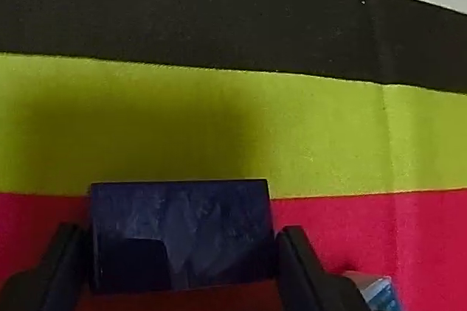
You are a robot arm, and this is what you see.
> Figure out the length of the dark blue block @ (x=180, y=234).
0.046 m.
